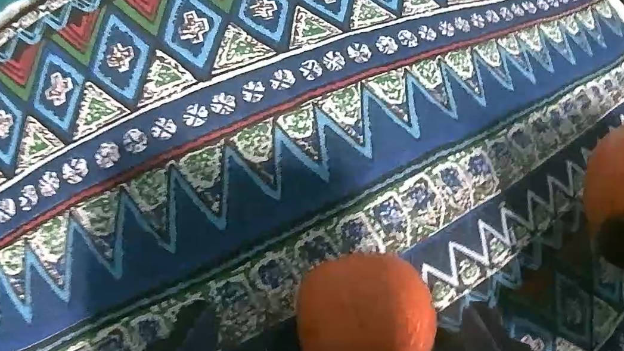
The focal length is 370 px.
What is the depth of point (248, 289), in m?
0.134
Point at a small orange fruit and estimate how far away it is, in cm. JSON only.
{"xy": [363, 308], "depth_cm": 10.1}
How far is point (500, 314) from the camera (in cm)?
14.7
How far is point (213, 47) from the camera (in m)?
0.150
